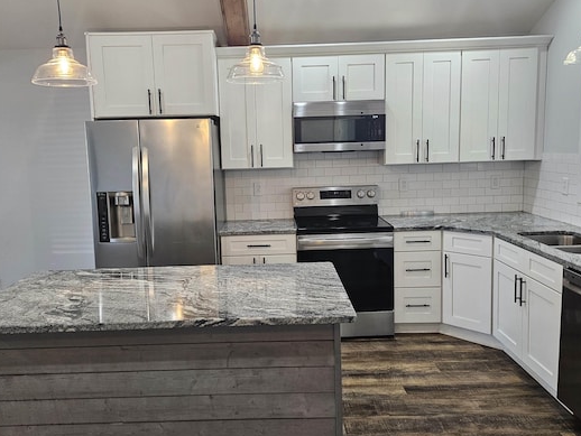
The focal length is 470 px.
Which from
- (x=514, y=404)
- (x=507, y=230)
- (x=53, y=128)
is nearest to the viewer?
(x=514, y=404)

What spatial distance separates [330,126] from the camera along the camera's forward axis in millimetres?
3824

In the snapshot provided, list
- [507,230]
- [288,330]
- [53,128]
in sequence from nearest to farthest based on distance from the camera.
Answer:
[288,330] → [507,230] → [53,128]

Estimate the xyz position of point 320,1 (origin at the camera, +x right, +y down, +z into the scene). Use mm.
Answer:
(233, -1703, 3670)

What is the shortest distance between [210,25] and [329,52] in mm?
1006

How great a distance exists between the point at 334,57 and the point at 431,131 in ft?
3.30

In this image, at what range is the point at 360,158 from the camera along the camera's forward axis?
4.23 meters

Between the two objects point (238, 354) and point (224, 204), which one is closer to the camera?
point (238, 354)

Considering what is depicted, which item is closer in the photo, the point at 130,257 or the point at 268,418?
the point at 268,418

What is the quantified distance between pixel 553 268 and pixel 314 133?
77.4 inches

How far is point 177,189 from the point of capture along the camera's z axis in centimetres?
348

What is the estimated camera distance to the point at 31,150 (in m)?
4.17

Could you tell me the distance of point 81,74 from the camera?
83.7 inches

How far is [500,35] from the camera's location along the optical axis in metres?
4.06

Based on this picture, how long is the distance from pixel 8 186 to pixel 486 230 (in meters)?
4.11

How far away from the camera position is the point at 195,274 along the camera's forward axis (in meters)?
2.35

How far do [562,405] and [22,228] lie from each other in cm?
443

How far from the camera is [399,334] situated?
12.8ft

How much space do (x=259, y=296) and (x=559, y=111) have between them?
9.89 ft

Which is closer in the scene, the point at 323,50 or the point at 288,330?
the point at 288,330

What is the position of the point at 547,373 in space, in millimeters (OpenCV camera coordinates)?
(1497, 907, 2817)

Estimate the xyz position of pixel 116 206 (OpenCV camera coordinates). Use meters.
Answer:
(-1.33, -0.09, 3.52)

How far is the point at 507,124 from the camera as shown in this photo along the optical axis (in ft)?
12.9
